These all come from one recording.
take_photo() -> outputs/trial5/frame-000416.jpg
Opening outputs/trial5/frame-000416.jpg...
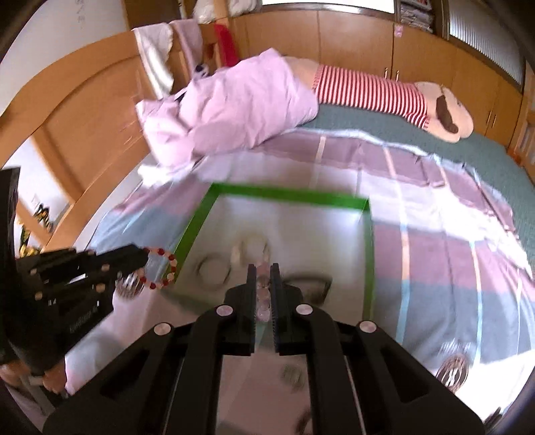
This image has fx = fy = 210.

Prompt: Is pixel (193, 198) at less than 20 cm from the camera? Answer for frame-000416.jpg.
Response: no

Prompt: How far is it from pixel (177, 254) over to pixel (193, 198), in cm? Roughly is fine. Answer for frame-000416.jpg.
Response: 19 cm

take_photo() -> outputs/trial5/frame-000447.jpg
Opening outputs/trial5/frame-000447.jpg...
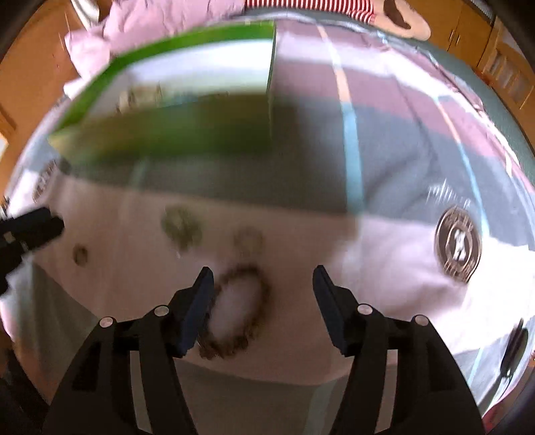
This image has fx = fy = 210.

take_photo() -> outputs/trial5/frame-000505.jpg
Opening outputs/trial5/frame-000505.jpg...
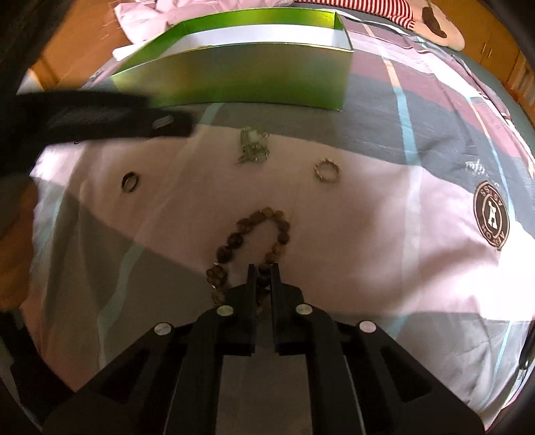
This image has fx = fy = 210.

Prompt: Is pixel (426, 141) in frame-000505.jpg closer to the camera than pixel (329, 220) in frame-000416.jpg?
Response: yes

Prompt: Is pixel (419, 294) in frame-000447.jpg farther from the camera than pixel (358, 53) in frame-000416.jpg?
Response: no

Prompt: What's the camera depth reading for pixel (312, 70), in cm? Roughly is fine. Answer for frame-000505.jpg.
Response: 14 cm

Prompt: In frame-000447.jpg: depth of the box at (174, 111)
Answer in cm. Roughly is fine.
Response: 13 cm

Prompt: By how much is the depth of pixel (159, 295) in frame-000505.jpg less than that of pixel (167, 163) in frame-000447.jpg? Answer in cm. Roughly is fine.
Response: 5 cm

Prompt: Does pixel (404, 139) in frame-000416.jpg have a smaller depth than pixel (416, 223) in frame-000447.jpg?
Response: no

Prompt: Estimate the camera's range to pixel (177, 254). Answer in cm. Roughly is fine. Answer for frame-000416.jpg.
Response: 29 cm

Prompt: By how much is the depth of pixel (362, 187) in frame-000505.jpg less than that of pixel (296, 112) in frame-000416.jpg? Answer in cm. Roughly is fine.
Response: 42 cm

